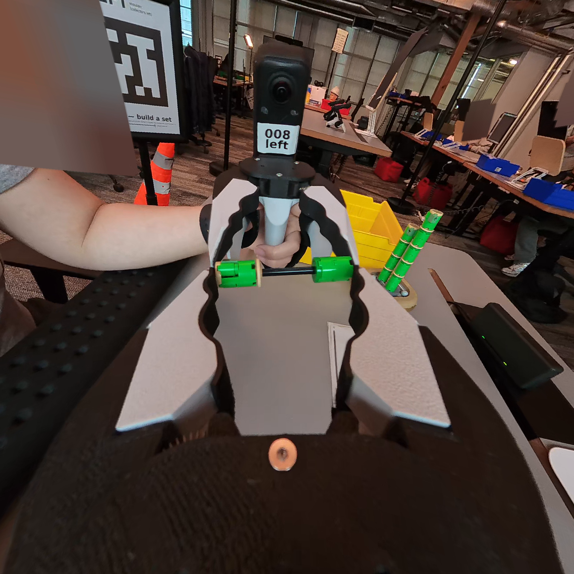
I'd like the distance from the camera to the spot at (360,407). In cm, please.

7

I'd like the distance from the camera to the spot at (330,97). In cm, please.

480

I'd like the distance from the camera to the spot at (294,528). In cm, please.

4

